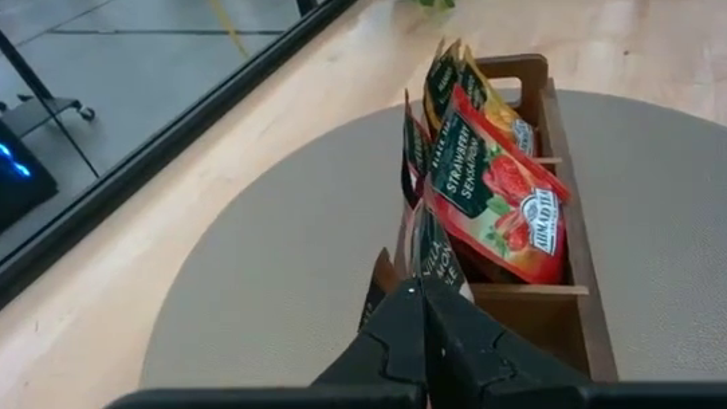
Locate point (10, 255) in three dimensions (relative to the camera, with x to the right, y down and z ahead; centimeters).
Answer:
(-24.2, 3.5, 29.9)

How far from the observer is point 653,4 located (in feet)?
1.36

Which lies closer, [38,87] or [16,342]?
[16,342]

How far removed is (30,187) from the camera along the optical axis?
202.6cm

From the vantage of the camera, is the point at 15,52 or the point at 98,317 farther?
the point at 15,52

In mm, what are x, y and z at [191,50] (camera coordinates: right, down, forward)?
(-1214, -1086, 3101)

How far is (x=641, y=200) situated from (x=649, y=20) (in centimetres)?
24.8

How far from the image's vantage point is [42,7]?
4282 mm

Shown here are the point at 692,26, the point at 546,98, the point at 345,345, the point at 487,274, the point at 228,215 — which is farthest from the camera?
the point at 692,26

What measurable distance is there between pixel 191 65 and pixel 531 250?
10.200 ft

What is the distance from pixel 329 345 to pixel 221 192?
0.17 m

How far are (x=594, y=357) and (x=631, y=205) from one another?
136 mm

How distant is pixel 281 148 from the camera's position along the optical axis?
0.36 metres

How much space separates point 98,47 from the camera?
357.1 centimetres

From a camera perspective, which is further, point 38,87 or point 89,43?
point 89,43

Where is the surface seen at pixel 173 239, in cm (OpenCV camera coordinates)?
(-13.1, 2.4, 30.3)

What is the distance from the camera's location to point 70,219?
1.053ft

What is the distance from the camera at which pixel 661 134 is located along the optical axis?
0.28m

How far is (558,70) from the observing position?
1.190 feet

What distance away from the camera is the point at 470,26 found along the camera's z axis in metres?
0.46

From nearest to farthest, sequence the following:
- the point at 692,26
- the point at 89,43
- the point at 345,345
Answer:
the point at 345,345 < the point at 692,26 < the point at 89,43

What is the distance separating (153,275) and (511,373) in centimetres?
27.2

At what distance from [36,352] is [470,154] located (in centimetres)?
26.8
